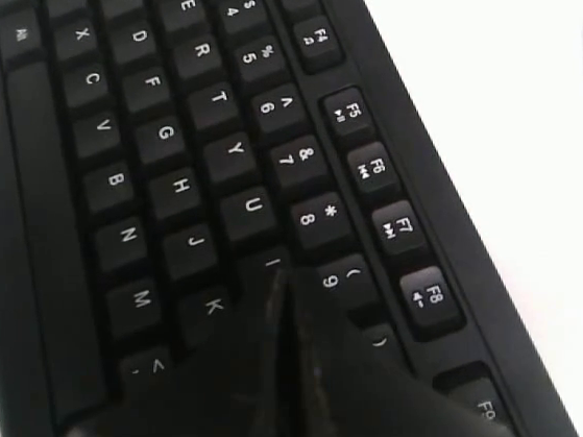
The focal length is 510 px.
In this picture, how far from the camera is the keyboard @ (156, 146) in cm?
15.7
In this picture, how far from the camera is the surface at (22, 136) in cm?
16.5
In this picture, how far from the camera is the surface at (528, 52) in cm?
17.9
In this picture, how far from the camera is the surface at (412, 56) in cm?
18.1
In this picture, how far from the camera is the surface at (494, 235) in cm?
16.3
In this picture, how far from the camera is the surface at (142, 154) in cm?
15.6
